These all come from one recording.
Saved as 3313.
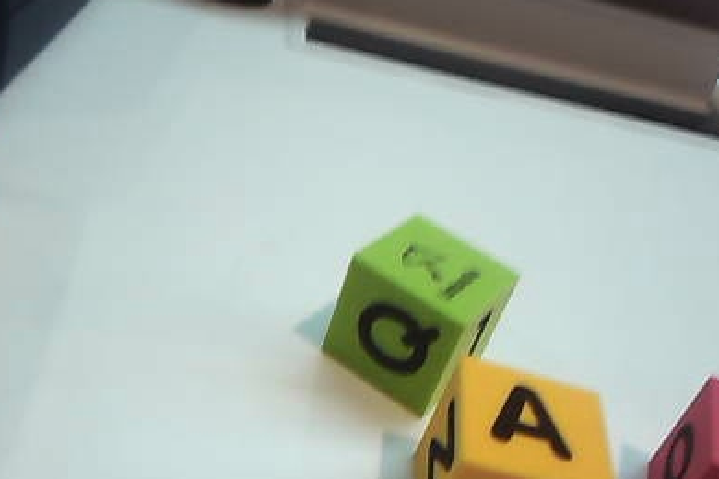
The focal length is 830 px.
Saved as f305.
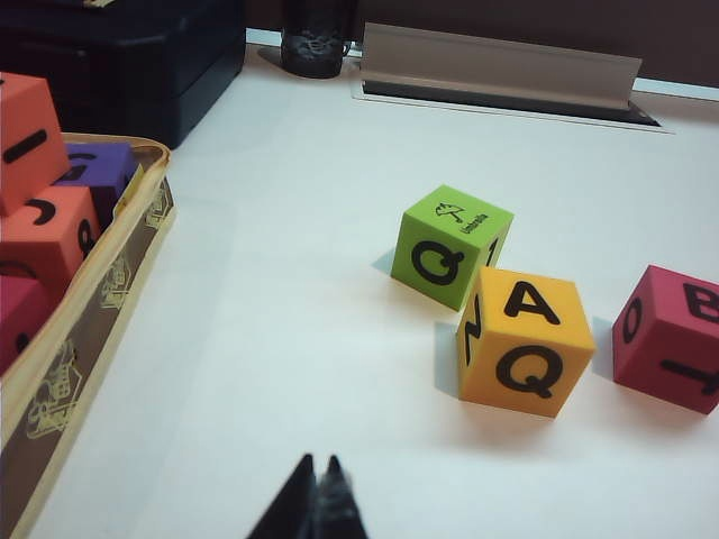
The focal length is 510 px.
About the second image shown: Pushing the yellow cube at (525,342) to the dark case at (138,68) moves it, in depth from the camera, farther
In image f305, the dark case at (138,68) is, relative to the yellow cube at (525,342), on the left.
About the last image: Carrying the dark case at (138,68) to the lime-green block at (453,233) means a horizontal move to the right in the frame.
